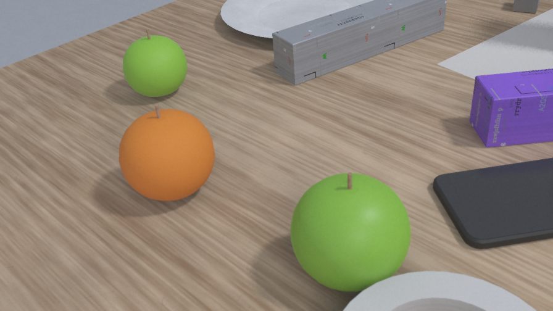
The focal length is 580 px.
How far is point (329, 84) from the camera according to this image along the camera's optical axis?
55.4 cm

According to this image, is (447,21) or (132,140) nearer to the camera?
(132,140)

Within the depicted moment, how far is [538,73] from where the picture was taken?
0.452m

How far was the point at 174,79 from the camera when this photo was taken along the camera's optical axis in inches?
21.11

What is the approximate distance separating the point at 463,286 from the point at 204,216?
18.3 centimetres

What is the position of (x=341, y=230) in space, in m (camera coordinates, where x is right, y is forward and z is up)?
(0.035, 0.306, -0.040)

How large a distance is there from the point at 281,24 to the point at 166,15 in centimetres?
16.1

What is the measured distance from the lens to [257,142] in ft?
1.577

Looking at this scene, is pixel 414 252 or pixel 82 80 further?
pixel 82 80

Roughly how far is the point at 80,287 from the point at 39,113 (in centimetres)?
24.9

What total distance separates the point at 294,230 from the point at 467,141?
20.1 centimetres

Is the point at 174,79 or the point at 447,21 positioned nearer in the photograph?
the point at 174,79

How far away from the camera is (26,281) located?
37.0cm

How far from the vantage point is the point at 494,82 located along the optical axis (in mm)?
445

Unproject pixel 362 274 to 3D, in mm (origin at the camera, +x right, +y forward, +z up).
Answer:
(46, 310, -64)

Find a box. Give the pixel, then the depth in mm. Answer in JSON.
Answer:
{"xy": [353, 36], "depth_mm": 567}

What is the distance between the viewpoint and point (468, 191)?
39.6 centimetres

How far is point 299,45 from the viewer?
53.7 centimetres
